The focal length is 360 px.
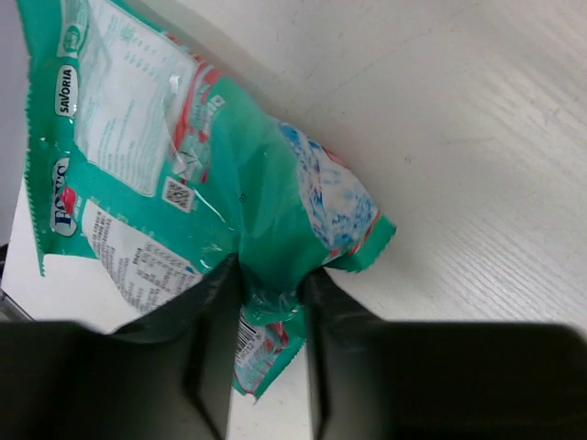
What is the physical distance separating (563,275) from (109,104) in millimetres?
176

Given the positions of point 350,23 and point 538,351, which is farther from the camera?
point 350,23

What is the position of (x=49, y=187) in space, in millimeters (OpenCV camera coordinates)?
(-112, -17, 167)

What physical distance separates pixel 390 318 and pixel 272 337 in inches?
1.95

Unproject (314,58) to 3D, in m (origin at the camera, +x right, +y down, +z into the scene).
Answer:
(0.010, -0.057, 0.124)

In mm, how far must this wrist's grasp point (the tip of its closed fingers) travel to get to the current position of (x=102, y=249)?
78

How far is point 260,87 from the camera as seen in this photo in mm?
135

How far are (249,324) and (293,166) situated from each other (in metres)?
0.066

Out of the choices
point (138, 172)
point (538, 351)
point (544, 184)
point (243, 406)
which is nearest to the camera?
point (538, 351)

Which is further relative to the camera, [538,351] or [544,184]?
[544,184]

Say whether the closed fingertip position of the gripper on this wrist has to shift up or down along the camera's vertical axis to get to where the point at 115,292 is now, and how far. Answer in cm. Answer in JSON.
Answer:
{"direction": "down", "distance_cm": 2.5}

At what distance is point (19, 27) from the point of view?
18.1 centimetres

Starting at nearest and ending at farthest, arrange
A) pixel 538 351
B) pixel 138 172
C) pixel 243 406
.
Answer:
pixel 538 351 < pixel 138 172 < pixel 243 406

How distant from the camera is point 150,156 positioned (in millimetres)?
139

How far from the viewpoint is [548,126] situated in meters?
0.106

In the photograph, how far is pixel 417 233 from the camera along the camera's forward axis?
0.132 meters

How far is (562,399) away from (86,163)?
0.558ft

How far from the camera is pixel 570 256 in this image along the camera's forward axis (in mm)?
116

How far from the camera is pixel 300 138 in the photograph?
11.9 centimetres

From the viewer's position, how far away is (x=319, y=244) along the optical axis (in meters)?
0.113

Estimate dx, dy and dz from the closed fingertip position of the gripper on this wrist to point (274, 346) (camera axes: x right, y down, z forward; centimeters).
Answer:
(0.0, 3.4, 0.0)

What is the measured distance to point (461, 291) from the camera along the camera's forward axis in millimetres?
134

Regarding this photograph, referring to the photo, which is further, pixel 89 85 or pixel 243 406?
pixel 243 406

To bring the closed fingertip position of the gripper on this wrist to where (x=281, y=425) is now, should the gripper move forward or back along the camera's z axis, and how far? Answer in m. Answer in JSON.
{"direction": "forward", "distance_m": 0.054}

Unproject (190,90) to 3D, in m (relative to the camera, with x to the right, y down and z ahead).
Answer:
(-0.034, -0.047, 0.127)

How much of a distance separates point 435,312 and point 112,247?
5.44 inches

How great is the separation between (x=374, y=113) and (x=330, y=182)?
0.030 meters
